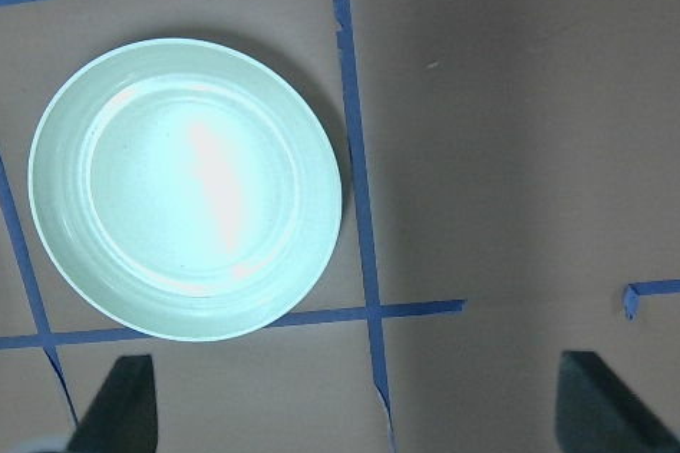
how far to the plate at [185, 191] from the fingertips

About 0.292 m straight-line.

